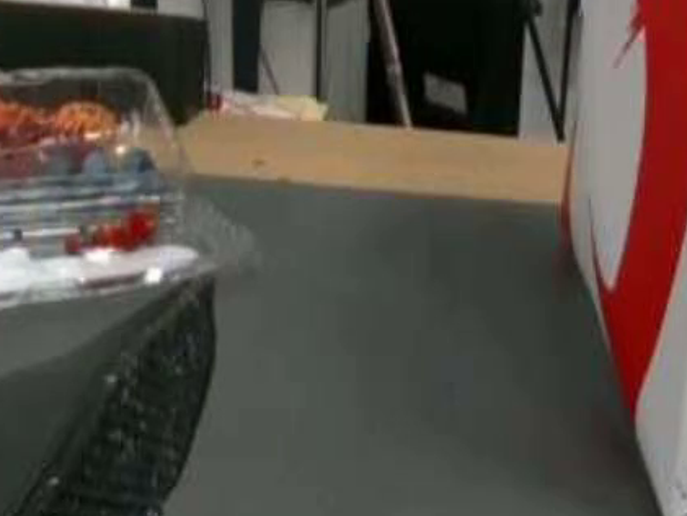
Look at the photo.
1. How far is the spot at 276,298 from where the picture was taken? Reply in plain English.
The spot at 276,298 appears at a camera distance of 0.409 m.
2. Estimate how far the spot at 139,20 lies from the spot at 258,124 in the physical scene. Reply in plain English.
The estimated distance from the spot at 139,20 to the spot at 258,124 is 0.132 m.
3. is the spot at 514,213 nearer to camera compared to the spot at 449,13
(Y/N)
Y
4. Between the spot at 87,191 and the spot at 258,124, which is at greater depth? Reply in plain English.
Of the spot at 87,191 and the spot at 258,124, the camera is farther from the spot at 258,124.
5. The spot at 139,20: how much farther than the spot at 149,435? Reply in plain English.
The range offset of the spot at 139,20 beyond the spot at 149,435 is 0.644 m.
